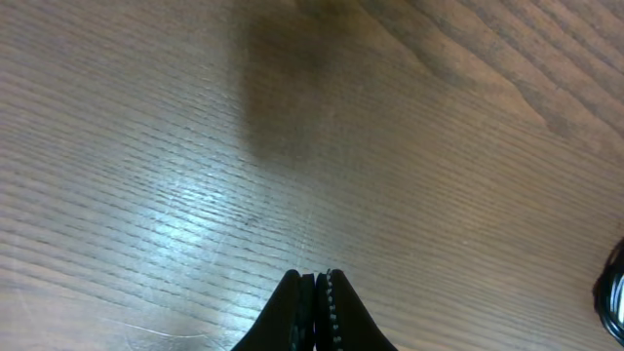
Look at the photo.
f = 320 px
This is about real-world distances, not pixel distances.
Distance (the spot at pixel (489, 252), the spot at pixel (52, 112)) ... 10.2 in
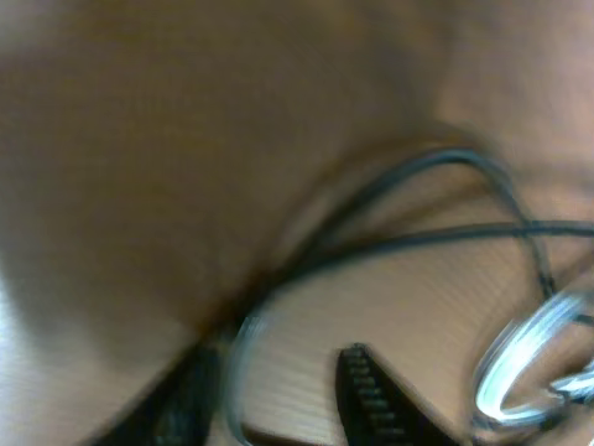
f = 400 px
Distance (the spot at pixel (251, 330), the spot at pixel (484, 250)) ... 3.3 in
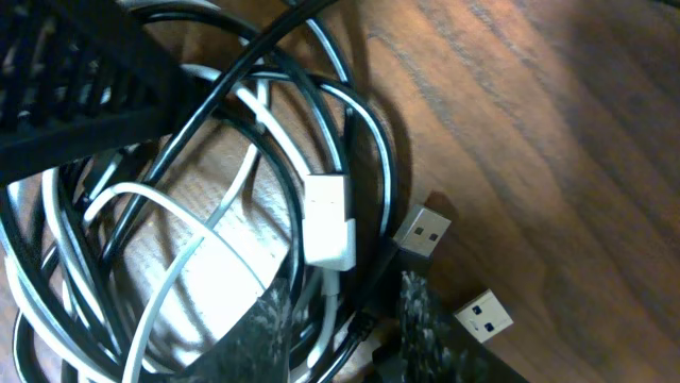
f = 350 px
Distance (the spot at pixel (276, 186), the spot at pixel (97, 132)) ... 2.0 in
